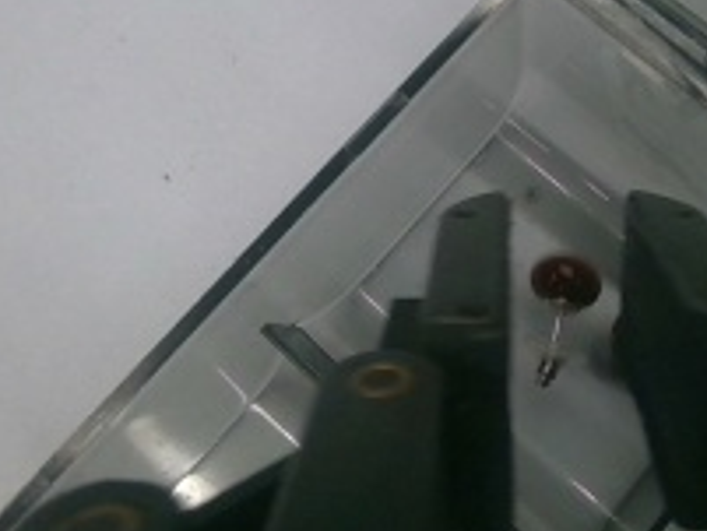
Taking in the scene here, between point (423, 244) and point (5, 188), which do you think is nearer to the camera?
point (423, 244)

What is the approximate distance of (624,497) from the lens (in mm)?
121

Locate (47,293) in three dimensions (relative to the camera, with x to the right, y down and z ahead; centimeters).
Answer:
(-5.4, 0.5, 15.0)

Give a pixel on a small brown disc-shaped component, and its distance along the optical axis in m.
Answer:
(561, 279), 0.123 m

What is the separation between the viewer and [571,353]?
0.411ft

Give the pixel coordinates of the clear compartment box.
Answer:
(321, 244)

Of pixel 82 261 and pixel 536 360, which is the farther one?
pixel 82 261

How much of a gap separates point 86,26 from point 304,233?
0.204 ft

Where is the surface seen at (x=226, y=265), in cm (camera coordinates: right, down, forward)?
(-2.2, 0.0, 14.3)

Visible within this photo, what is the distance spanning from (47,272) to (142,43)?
1.83 inches

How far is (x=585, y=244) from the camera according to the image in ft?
0.418

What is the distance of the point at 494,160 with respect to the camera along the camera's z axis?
13.3 cm

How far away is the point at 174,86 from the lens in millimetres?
151

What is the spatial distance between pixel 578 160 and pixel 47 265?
9.8 cm

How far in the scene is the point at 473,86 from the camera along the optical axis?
0.136 meters

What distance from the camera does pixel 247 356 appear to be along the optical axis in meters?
0.139

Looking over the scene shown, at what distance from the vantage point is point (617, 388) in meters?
0.123

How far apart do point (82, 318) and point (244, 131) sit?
4.4cm
